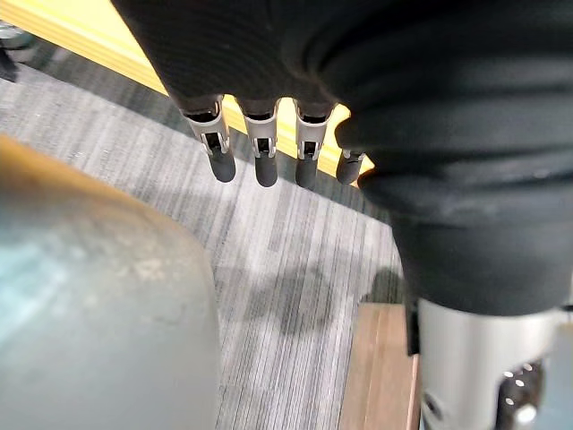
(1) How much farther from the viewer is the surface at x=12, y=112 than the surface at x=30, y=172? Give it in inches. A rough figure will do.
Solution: About 14in.
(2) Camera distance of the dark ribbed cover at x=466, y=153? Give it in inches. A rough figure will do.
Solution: About 2in.
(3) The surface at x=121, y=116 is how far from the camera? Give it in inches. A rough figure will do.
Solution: About 20in.
